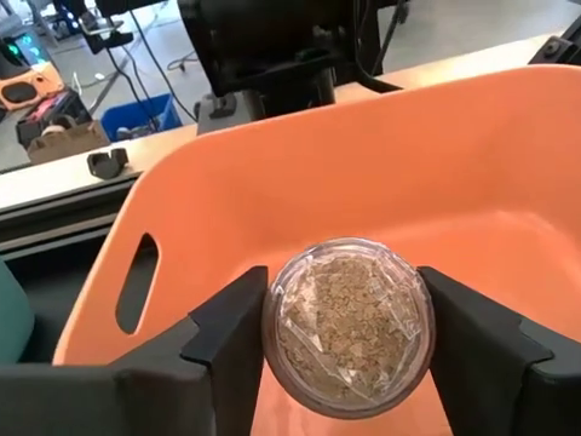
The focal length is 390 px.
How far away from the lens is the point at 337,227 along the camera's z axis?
209mm

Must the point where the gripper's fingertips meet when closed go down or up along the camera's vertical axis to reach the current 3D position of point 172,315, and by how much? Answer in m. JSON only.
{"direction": "down", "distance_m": 0.021}

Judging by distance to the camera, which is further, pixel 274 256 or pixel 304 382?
pixel 274 256

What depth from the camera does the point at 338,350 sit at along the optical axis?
0.081 m

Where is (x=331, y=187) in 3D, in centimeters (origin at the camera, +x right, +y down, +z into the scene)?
(2.1, -1.5, 19.7)

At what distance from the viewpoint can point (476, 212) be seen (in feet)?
0.671

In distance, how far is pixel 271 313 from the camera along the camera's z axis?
86mm

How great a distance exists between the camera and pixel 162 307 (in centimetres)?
16.2

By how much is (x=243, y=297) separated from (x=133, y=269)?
0.191 meters

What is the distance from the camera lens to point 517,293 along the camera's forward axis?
170 mm

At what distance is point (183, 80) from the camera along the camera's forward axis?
2950 millimetres

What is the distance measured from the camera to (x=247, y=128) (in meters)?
0.180

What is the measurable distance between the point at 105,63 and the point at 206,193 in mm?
3958

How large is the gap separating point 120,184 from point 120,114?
7.714ft

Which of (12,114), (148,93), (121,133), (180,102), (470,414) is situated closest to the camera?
(470,414)

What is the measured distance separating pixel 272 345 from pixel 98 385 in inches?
2.07

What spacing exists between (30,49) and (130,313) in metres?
4.370

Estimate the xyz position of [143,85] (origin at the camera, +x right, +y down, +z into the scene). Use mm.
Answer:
(-1100, -993, 2985)

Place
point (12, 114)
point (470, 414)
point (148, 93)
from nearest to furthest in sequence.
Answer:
1. point (470, 414)
2. point (148, 93)
3. point (12, 114)

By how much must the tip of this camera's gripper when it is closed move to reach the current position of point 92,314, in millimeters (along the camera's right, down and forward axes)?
(-76, 10, 15)

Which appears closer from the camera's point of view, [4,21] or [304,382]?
[304,382]

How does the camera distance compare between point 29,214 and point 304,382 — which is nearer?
point 304,382

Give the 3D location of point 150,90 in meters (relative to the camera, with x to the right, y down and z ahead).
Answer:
(-1.021, -0.934, 2.914)

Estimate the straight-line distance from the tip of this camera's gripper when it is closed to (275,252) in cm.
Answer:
10.9

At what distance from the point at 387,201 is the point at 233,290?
0.432 ft

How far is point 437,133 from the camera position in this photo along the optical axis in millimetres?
184

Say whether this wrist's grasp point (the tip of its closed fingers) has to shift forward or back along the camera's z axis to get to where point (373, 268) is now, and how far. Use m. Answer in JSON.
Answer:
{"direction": "back", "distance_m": 0.023}
